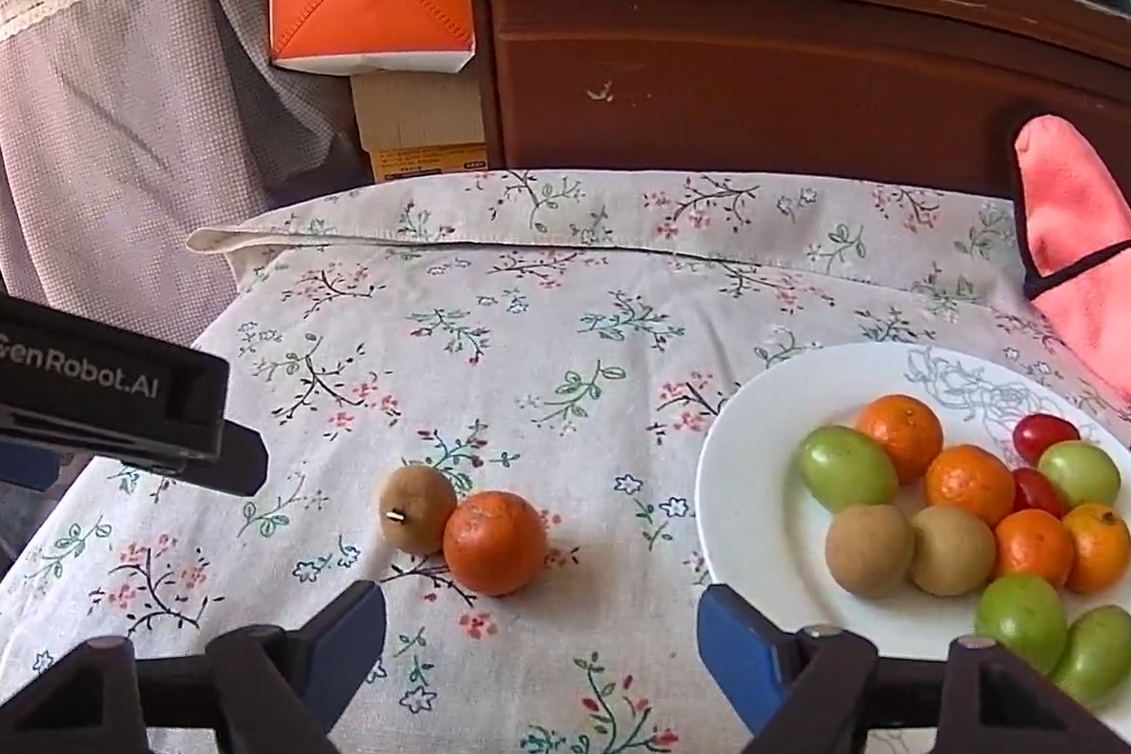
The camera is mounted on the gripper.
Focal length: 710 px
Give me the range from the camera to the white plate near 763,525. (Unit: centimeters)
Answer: 21.9 centimeters
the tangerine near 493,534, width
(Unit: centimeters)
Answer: 3.2 centimeters
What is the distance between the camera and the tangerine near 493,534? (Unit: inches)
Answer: 8.2 inches
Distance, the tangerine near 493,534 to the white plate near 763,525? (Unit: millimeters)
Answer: 86 millimeters
